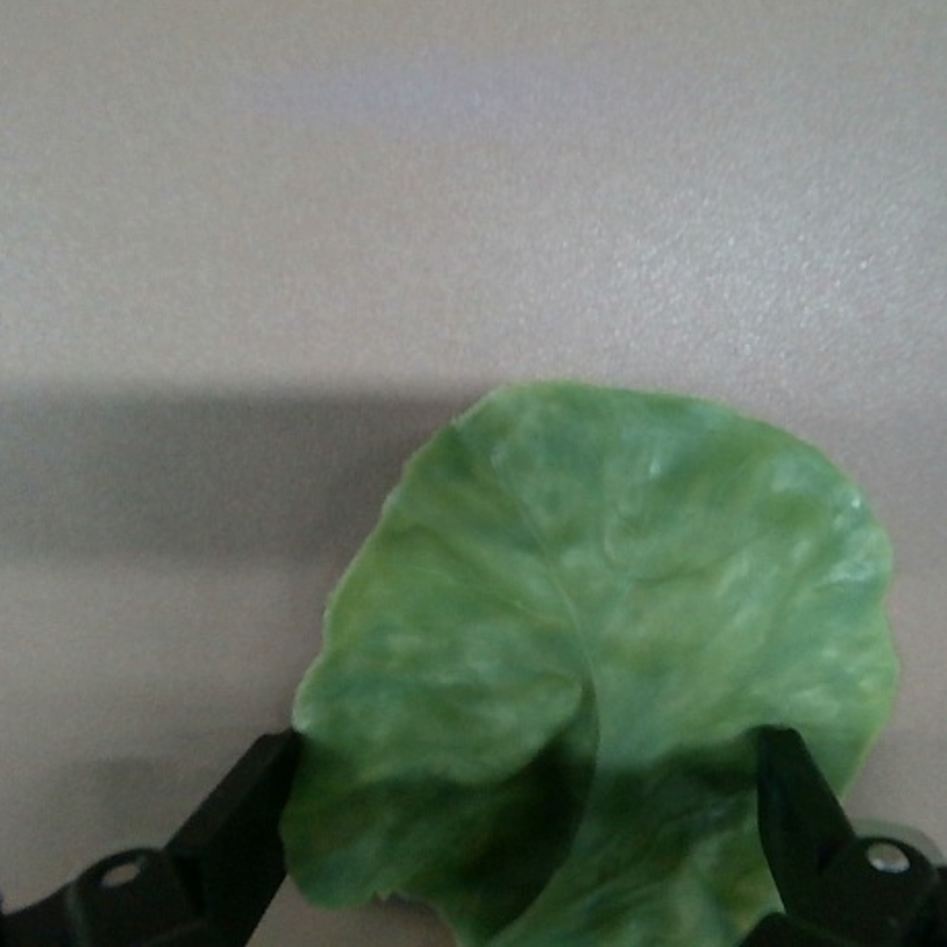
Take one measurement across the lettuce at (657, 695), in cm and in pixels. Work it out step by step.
Actual size ≈ 9.8 cm
Endpoints: (330, 601), (864, 755)
Size in pixels = √((864 - 330)² + (755 - 601)²) = 556 px
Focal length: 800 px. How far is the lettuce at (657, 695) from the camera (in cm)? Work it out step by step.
Depth = focal length × actual size / size in pixels = 800 × 9.8 / 556 = 14.1 cm
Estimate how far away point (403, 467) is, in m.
0.142
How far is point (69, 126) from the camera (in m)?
0.135
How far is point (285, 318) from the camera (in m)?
0.139
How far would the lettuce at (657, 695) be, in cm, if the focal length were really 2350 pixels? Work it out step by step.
Depth = focal length × actual size / size in pixels = 2350 × 9.8 / 556 = 41.4 cm
